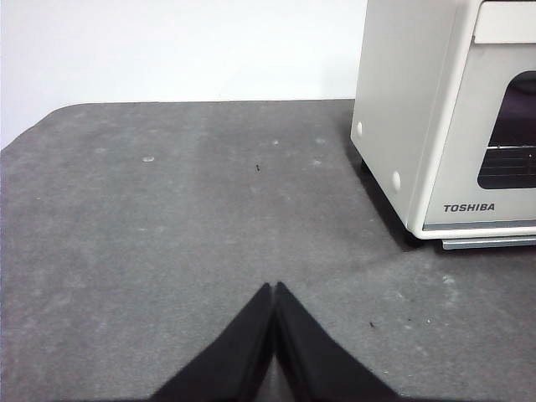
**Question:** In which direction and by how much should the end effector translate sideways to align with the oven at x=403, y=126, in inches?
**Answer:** right by 4.2

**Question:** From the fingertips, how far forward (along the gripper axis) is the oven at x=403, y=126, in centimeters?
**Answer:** 21.6

